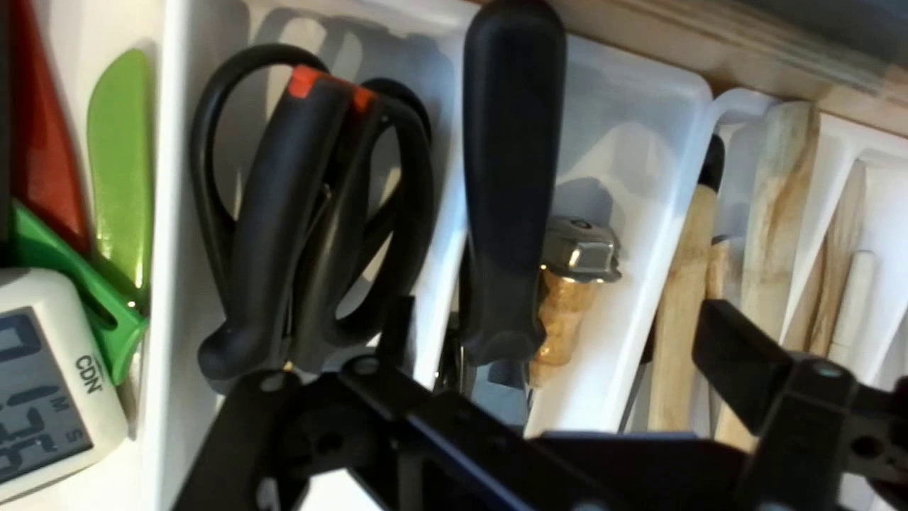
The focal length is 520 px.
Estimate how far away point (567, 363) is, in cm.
24.8
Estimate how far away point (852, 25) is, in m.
0.147
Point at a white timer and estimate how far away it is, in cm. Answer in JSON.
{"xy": [42, 383], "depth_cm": 17.2}
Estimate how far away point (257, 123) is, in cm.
18.5
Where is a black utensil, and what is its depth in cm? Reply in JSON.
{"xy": [515, 177], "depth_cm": 16.5}
